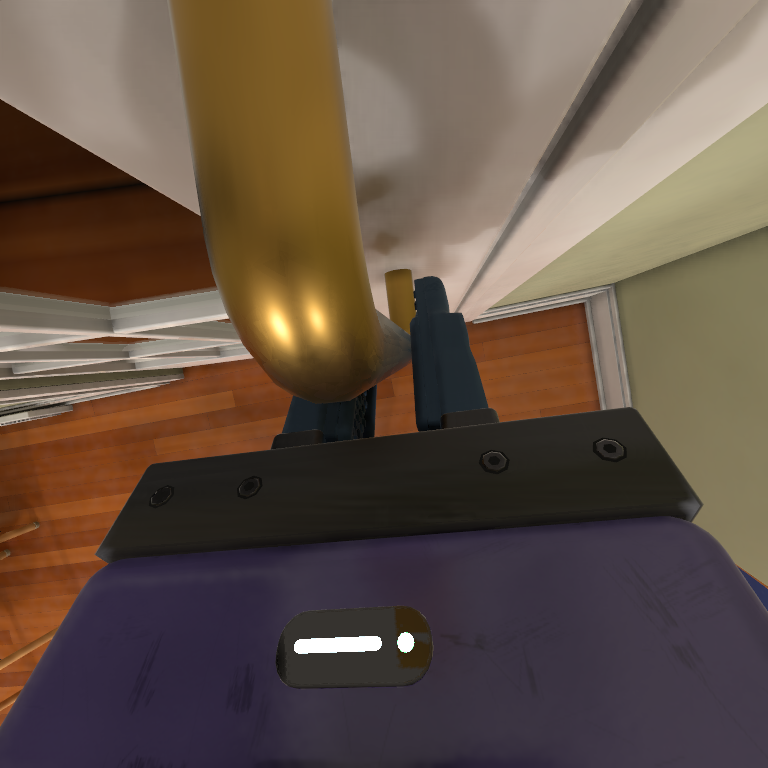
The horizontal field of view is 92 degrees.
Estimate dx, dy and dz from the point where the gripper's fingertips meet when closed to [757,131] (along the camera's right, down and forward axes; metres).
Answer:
(0.191, -0.103, 0.042)

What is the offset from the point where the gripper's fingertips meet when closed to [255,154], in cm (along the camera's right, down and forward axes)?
(-1.4, 0.9, -12.0)

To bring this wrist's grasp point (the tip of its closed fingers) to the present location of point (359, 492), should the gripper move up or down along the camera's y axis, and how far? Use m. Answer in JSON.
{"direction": "down", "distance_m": 0.046}

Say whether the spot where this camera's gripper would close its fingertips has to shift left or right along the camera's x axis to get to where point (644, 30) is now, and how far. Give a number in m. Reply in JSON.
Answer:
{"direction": "right", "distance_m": 0.053}

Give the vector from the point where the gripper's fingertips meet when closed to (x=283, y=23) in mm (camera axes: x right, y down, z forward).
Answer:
(-12, -2, -120)

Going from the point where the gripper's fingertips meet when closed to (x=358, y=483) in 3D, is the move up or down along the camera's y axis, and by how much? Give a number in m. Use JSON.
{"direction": "down", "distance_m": 0.045}

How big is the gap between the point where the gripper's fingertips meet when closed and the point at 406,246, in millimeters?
37

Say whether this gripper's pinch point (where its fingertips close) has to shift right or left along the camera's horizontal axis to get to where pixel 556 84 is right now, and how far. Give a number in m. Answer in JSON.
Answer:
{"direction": "right", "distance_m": 0.029}

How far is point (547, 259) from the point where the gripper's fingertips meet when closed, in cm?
26.6

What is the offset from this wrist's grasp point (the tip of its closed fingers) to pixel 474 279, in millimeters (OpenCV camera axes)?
(90, -80, 233)

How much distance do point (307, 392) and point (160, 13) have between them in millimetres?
53

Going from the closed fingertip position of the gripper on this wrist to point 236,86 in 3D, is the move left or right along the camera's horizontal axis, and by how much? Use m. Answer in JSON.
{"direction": "left", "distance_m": 0.016}

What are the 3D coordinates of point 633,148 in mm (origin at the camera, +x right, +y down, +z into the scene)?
(100, -94, 148)

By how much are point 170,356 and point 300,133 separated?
0.839 metres

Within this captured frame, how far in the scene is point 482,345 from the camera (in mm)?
1105

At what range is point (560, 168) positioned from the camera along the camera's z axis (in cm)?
13.8

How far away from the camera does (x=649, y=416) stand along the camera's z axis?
875 millimetres

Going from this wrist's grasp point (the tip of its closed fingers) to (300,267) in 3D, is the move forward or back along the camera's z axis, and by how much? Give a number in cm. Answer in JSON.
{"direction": "back", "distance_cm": 11.8}

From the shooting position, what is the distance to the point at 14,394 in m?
0.731
